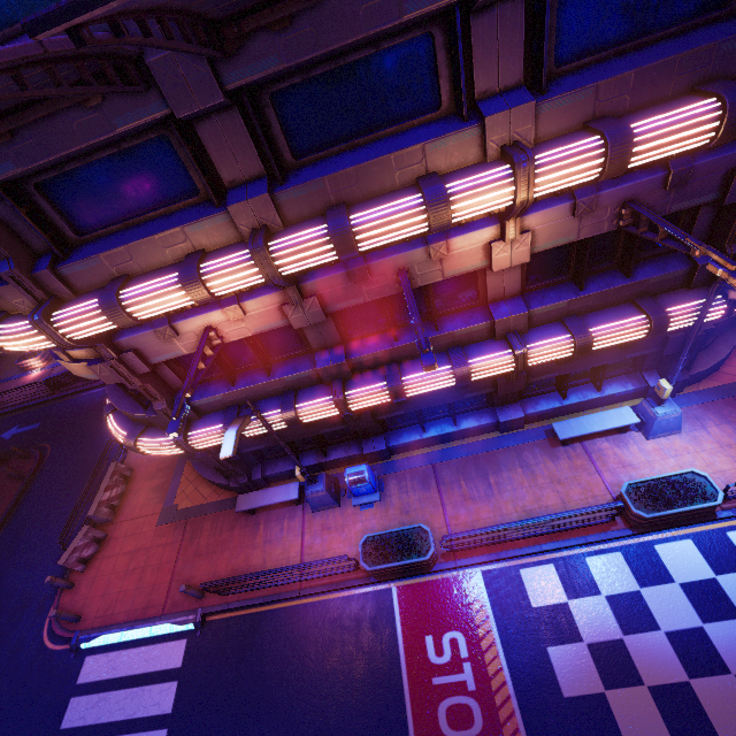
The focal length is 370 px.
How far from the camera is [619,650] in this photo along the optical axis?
8.93 m

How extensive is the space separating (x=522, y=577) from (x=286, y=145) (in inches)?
485

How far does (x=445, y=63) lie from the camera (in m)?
6.41

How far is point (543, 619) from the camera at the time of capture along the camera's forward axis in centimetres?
972

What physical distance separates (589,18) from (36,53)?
8.06m

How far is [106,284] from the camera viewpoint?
8.17m

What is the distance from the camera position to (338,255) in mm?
7188

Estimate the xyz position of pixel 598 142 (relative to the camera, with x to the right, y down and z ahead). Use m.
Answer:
(3.95, -3.87, 6.31)

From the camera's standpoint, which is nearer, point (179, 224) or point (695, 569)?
point (179, 224)

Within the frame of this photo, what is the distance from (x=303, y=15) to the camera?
545cm

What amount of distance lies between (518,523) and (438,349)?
5276mm

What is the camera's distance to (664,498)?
998cm

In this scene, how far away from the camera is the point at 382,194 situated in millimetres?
7305

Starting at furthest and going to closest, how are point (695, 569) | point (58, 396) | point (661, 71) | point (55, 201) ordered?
point (58, 396) > point (695, 569) > point (55, 201) > point (661, 71)

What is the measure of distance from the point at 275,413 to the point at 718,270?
1005cm

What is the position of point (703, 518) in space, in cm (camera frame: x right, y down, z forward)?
(918, 411, 1008)

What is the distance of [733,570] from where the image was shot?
367 inches

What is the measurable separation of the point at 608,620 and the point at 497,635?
280 cm

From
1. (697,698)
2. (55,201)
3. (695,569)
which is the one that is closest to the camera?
(55,201)

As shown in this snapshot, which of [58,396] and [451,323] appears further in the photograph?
[58,396]

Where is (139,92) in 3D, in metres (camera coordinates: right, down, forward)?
(-3.48, -4.20, 5.61)

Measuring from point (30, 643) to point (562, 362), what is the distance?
20.7 meters
